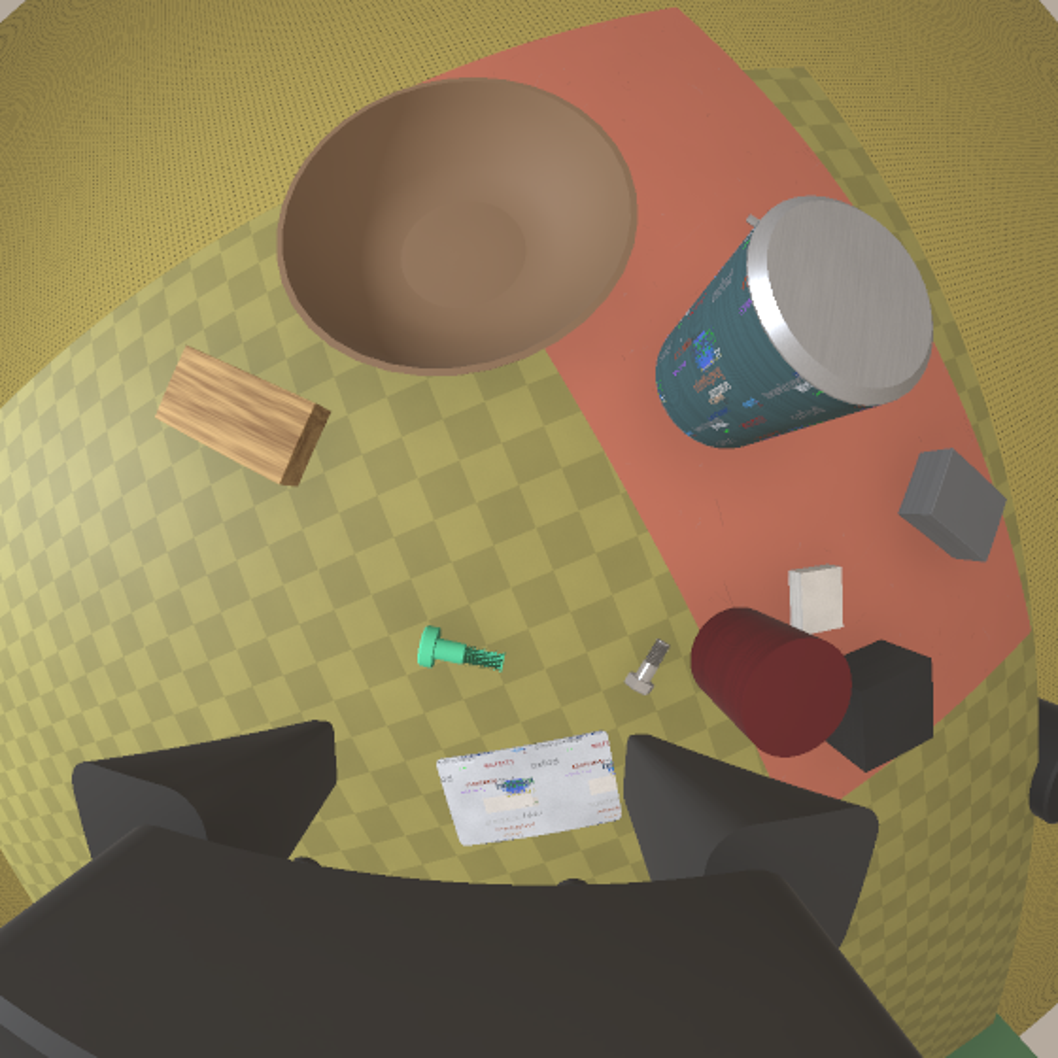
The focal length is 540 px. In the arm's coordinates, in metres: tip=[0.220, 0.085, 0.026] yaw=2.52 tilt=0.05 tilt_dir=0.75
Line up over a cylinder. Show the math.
Cylinder: at (771, 681)
Spot straight below the gripper: (502, 643)
Gap right in the picture ~ 0.100 m
Gap up in the picture ~ 0.003 m
Picture right, in the arm's axes = (cos(yaw), sin(yaw)) = (cos(2.52), sin(2.52)) = (-0.813, 0.582)
Picture up, in the arm's axes = (-sin(yaw), cos(yaw)) = (-0.582, -0.813)
Move = gap right * picture right + gap up * picture up = 0.100 * (-0.813, 0.582) + 0.003 * (-0.582, -0.813) = (-0.083, 0.056) m
Goal = tip + move = (0.220, 0.085) + (-0.083, 0.056) = (0.137, 0.141) m
Length of the move = sqrt((-0.083)**2 + 0.056**2) = 0.100 m
Lined up to begin with (within 0.02 m)? 0.100 >= 0.02, so no
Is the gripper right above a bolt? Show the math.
Bolt: at (454, 652)
Spot straight below the gripper: (502, 643)
Gap right in the picture ~ -0.021 m
Gap up in the picture ~ -0.002 m
Picture right, in the arm's axes = (cos(yaw), sin(yaw)) = (cos(2.52), sin(2.52)) = (-0.813, 0.582)
Picture up, in the arm's axes = (-sin(yaw), cos(yaw)) = (-0.582, -0.813)
Move = gap right * picture right + gap up * picture up = -0.021 * (-0.813, 0.582) + (-0.002) * (-0.582, -0.813) = (0.018, -0.011) m
Goal = tip + move = (0.220, 0.085) + (0.018, -0.011) = (0.238, 0.074) m
Length of the move = sqrt(0.018**2 + (-0.011)**2) = 0.021 m
Lined up (within 0.02 m)? 0.021 >= 0.02, so no
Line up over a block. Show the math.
Block: at (817, 597)
Spot straight below the gripper: (502, 643)
Gap right in the picture ~ 0.150 m
Gap up in the picture ~ 0.025 m
Picture right, in the arm's axes = (cos(yaw), sin(yaw)) = (cos(2.52), sin(2.52)) = (-0.813, 0.582)
Picture up, in the arm's axes = (-sin(yaw), cos(yaw)) = (-0.582, -0.813)
Move = gap right * picture right + gap up * picture up = 0.150 * (-0.813, 0.582) + 0.025 * (-0.582, -0.813) = (-0.136, 0.067) m
Goal = tip + move = (0.220, 0.085) + (-0.136, 0.067) = (0.084, 0.152) m
Length of the move = sqrt((-0.136)**2 + 0.067**2) = 0.152 m
Lined up to begin with (within 0.02 m)? 0.152 >= 0.02, so no
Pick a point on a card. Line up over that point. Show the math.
Card: at (531, 788)
Spot straight below the gripper: (502, 643)
Gap right in the picture ~ 0.015 m
Gap up in the picture ~ -0.076 m
Picture right, in the arm's axes = (cos(yaw), sin(yaw)) = (cos(2.52), sin(2.52)) = (-0.813, 0.582)
Picture up, in the arm's axes = (-sin(yaw), cos(yaw)) = (-0.582, -0.813)
Move = gap right * picture right + gap up * picture up = 0.015 * (-0.813, 0.582) + (-0.076) * (-0.582, -0.813) = (0.032, 0.071) m
Goal = tip + move = (0.220, 0.085) + (0.032, 0.071) = (0.252, 0.156) m
Length of the move = sqrt(0.032**2 + 0.071**2) = 0.078 m
Lined up to begin with (within 0.02 m)? 0.078 >= 0.02, so no
